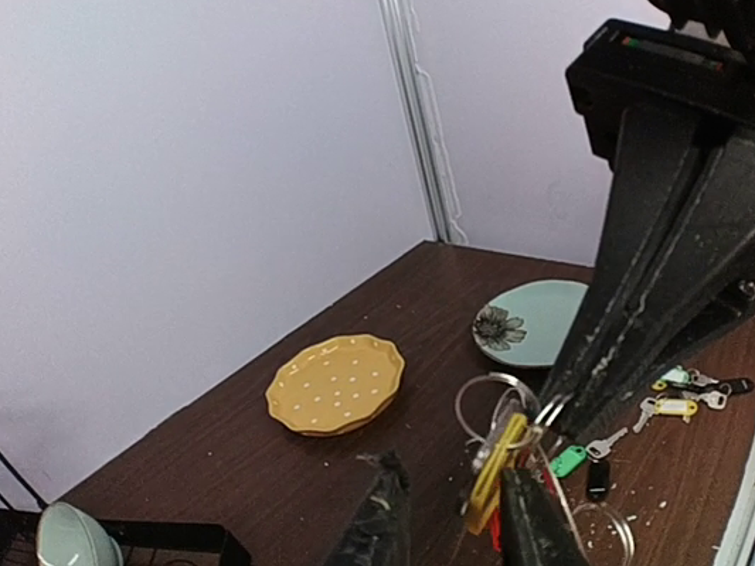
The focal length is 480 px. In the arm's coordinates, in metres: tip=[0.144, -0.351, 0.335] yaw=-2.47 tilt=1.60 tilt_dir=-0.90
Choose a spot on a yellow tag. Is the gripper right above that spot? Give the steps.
Yellow tag: pixel (485, 497)
Where the gripper would land: (459, 502)
Offset right in the image ≈ 0.006 m
Offset up in the image ≈ 0.000 m
Image right, in the arm's axes = (cos(yaw), sin(yaw)) = (cos(-2.47), sin(-2.47)) = (-0.783, -0.622)
Image up, in the arm's axes = (-sin(yaw), cos(yaw)) = (0.622, -0.783)
Move = offset right · image right + offset up · image up = 0.006 · (-0.783, -0.622) + 0.000 · (0.622, -0.783) = (-0.005, -0.004) m
Goal = tip + move = (0.144, -0.351) + (-0.005, -0.004) = (0.139, -0.355) m
Distance to move = √((-0.005)² + (-0.004)²) = 0.006 m
Lined up (within 0.02 m)? 0.006 < 0.02, so yes
